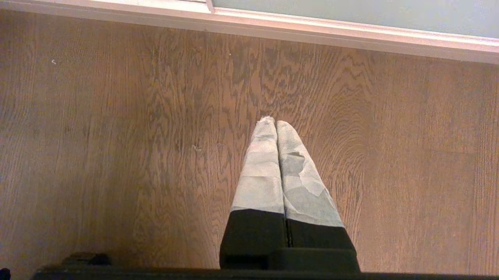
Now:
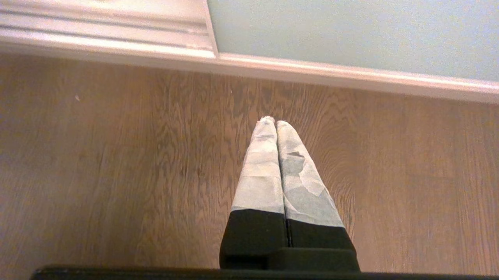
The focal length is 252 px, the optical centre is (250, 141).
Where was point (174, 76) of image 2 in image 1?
[164, 34]
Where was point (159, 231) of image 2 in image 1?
[156, 207]
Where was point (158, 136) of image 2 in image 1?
[148, 106]
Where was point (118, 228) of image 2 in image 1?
[113, 204]
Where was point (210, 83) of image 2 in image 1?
[205, 44]
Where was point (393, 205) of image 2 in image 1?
[404, 182]
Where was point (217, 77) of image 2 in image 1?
[213, 36]
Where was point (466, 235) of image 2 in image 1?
[478, 212]
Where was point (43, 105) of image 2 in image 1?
[15, 70]
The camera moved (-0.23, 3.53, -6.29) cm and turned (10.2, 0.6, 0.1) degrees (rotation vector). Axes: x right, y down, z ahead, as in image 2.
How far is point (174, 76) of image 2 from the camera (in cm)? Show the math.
In image 1: (164, 34)
Lens distortion: small
With the camera's turn undone = (164, 34) rotated by (-10.2, -0.6, -0.1) degrees = (166, 84)
Disparity in x = 166 − 174 = -8 px, too small to triangulate
Estimated depth ≈ 65.7 cm
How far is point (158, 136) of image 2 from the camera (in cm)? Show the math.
In image 1: (148, 106)
Lens distortion: small
With the camera's turn undone = (148, 106) rotated by (-10.2, -0.6, -0.1) degrees = (146, 151)
Disparity in y = 151 − 136 = 15 px
Pixels from centre = 151 − 141 = 10 px
Depth = (focal length × move down − pixels from centre × move ahead) / disparity = (252 × 3.53 − 10 × (-6.29)) / 15 = (889.56 − (-62.9)) / 15 = 952.46 / 15 = 63.5 cm
